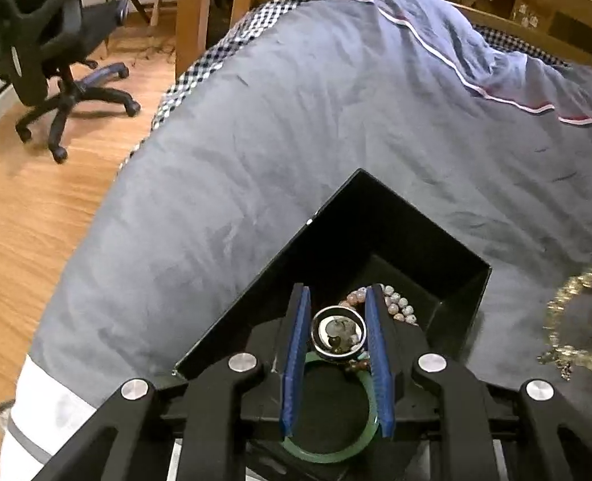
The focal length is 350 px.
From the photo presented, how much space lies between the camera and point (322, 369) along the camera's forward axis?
0.222 m

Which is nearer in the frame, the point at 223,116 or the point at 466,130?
the point at 223,116

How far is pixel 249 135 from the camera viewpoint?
0.275 meters

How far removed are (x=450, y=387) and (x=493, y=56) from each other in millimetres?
595

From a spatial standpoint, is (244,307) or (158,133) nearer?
(244,307)

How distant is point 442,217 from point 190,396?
0.272 metres

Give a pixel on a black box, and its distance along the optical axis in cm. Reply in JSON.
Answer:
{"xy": [462, 285], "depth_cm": 23.8}

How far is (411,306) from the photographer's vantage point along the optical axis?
25.5 cm

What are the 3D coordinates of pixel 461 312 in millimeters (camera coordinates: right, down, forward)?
(111, 51, 217)

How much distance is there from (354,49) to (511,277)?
0.938 feet

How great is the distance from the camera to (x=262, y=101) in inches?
11.40

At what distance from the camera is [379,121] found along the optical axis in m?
0.319

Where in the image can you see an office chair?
(41, 23)

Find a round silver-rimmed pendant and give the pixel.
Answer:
(335, 332)

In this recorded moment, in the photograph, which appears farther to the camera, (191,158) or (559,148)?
(559,148)

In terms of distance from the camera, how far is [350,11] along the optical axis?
0.365 metres

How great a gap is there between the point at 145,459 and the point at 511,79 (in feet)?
1.976

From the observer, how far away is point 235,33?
0.569m

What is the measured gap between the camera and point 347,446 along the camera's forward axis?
7.61 inches

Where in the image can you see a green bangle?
(331,457)

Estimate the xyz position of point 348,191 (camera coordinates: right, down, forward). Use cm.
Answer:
(3.4, -3.2, 22.6)
